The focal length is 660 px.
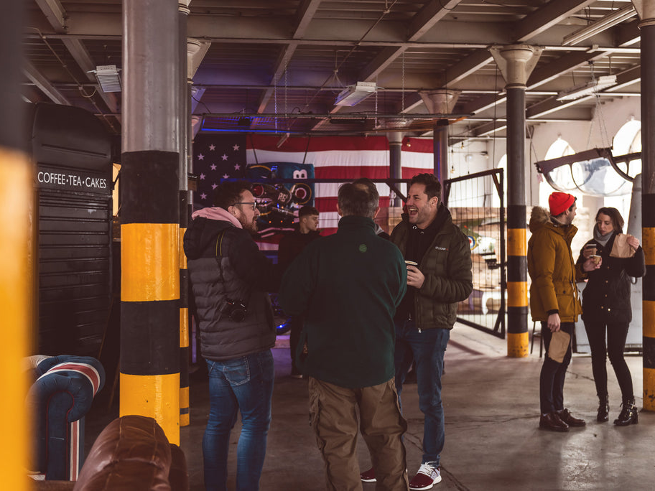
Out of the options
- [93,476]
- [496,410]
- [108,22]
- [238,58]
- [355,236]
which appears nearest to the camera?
[93,476]

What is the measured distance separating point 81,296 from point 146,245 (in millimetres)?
3757

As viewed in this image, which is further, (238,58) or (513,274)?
(238,58)

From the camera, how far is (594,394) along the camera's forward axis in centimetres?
636

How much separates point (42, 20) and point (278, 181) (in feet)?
12.0

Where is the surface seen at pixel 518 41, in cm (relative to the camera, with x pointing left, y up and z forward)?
(-258, 276, 890)

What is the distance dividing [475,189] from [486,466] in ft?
64.8

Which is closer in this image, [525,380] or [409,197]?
[409,197]

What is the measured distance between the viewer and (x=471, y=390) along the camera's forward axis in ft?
21.8

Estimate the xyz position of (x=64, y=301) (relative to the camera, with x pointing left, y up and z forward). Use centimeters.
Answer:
(233, -50, 581)

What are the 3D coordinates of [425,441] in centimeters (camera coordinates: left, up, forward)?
(-59, -118, 397)

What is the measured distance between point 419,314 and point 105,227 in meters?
3.81

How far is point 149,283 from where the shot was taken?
8.68 ft

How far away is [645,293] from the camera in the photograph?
5.86m

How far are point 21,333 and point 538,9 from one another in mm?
9086

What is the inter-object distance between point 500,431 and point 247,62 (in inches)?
318

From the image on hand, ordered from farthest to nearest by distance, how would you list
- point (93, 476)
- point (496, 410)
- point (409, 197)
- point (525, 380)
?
point (525, 380)
point (496, 410)
point (409, 197)
point (93, 476)

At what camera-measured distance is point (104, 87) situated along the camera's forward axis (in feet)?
27.5

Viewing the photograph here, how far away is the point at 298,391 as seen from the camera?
660cm

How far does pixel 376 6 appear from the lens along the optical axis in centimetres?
857

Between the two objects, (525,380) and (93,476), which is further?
(525,380)

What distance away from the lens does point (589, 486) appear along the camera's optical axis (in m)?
3.98

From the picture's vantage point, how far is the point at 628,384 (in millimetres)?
5237
